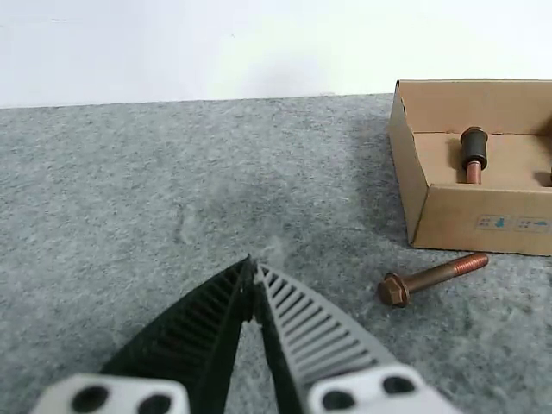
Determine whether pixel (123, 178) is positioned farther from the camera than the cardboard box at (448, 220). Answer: Yes
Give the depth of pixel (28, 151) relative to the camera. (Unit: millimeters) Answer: Looks like 377 mm.
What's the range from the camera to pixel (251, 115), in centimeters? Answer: I'd say 40.8 cm.
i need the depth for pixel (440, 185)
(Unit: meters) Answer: Close to 0.222 m.
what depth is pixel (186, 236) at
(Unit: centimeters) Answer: That's 27.6 cm.
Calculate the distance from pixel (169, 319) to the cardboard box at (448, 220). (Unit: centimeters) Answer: Looks like 19.0 cm.
